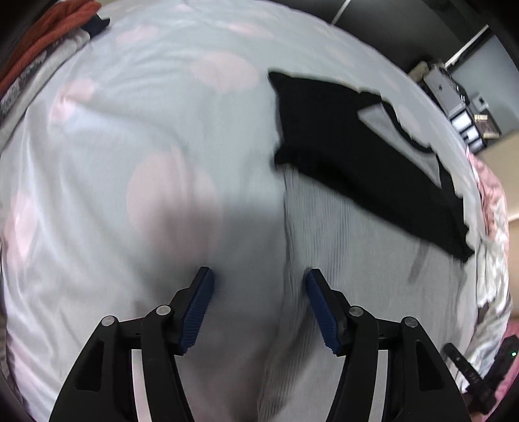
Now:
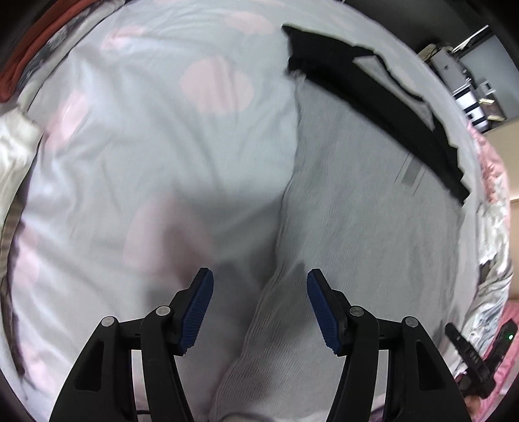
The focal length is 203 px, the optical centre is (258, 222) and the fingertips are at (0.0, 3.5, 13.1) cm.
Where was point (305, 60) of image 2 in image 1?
[301, 151]
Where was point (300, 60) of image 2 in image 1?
[294, 152]
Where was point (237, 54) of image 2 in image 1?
[202, 136]
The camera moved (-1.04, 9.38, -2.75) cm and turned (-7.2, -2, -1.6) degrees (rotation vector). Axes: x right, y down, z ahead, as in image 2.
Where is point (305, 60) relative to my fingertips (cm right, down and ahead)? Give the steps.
Same point in image 1: (301, 151)
Lens distortion: too large to triangulate
Depth by eye ~ 15.4 cm
Right of the camera ~ 4.8 cm
Down from the camera ~ -16.7 cm
Offset = (right, down, depth) - fingertips = (4.8, -16.7, 15.4) - (0.0, 3.5, 13.1) = (4.8, -20.2, 2.3) cm
Would the fingertips close on that exact spot? no
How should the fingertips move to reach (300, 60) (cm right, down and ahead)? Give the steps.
Same point in image 1: (294, 152)
Lens distortion: too large to triangulate
Depth by eye ~ 15.5 cm
Right of the camera ~ 4.3 cm
Down from the camera ~ -16.6 cm
Offset = (right, down, depth) - fingertips = (4.3, -16.6, 15.5) - (0.0, 3.5, 13.1) = (4.3, -20.1, 2.4) cm
Would the fingertips close on that exact spot? no
